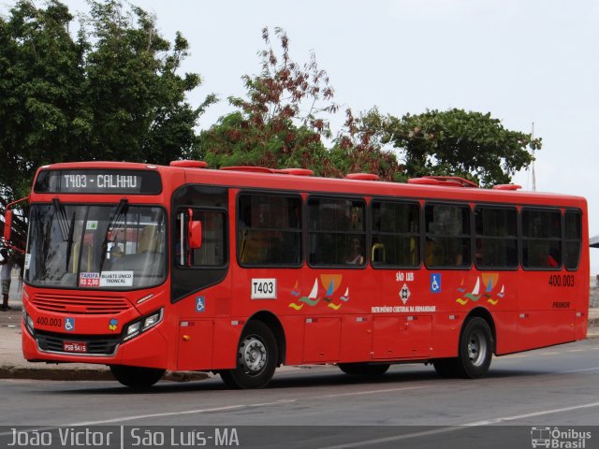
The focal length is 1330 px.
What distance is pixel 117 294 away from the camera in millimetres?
16750

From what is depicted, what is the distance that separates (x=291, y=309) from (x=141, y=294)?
2.70 m

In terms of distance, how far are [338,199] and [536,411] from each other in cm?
546

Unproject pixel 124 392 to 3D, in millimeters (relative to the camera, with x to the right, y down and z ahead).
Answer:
(-2331, 2231, 17625)

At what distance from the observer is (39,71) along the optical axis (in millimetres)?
38188

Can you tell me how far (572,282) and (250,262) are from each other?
7.95m

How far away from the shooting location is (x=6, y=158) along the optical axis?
38312 millimetres

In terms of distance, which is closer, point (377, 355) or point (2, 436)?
point (2, 436)

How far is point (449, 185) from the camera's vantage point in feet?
72.1

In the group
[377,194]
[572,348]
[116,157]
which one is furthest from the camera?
[116,157]

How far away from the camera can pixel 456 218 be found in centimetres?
2158

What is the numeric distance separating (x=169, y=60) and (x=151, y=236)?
28938 mm

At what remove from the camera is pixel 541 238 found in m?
23.2

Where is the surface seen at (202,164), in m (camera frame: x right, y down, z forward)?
(-1.33, -0.83, 18.23)

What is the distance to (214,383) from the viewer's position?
1955 centimetres

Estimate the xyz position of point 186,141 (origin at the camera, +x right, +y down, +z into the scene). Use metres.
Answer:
(-3.79, -2.78, 44.59)

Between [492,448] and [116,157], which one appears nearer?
[492,448]

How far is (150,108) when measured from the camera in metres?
38.9

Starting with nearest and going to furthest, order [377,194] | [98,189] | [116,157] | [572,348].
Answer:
[98,189] < [377,194] < [572,348] < [116,157]

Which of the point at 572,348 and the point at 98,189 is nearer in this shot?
the point at 98,189

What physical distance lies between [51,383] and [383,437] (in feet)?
27.2

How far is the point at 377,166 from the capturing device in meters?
41.5

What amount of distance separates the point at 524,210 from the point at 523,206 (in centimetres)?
8
